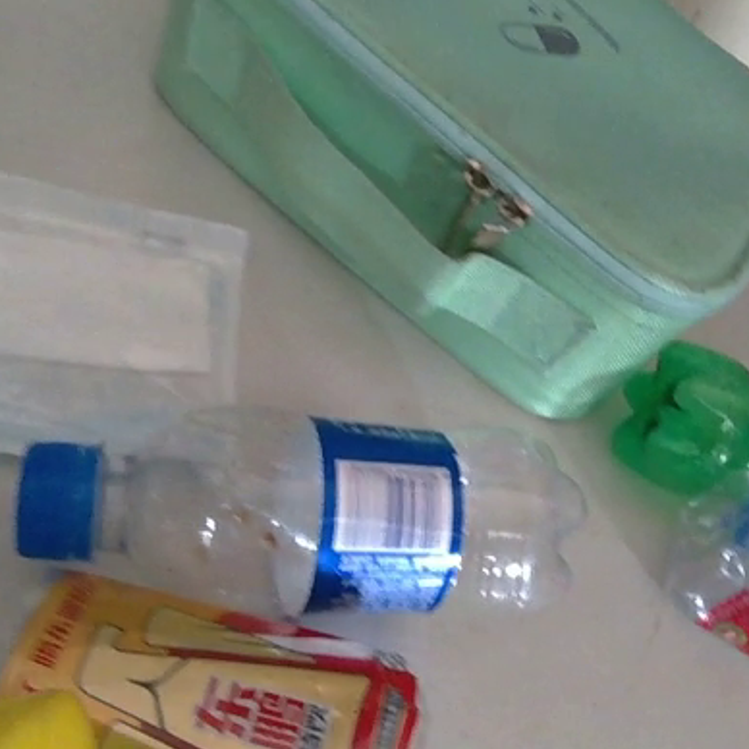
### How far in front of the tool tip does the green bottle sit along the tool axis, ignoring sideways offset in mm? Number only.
206

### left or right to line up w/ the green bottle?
right

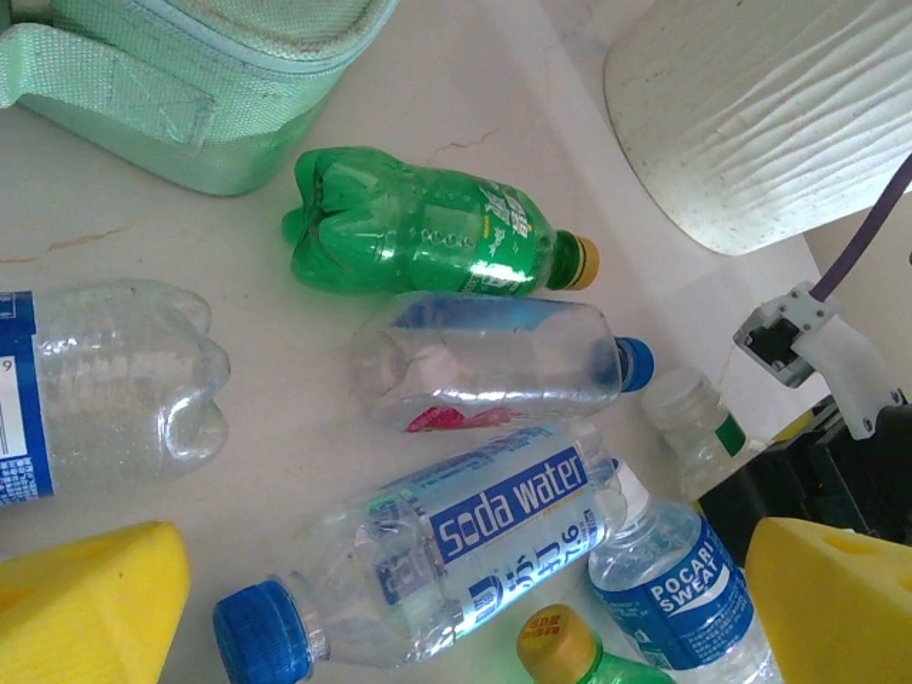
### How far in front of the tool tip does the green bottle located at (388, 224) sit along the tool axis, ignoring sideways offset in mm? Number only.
147

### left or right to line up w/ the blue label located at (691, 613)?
right

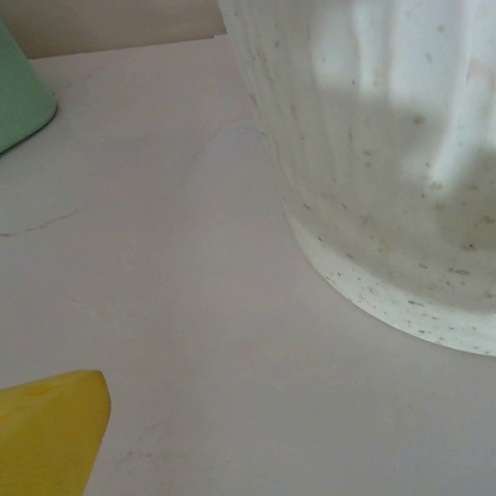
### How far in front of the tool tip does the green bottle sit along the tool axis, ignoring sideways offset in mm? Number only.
226

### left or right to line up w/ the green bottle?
left

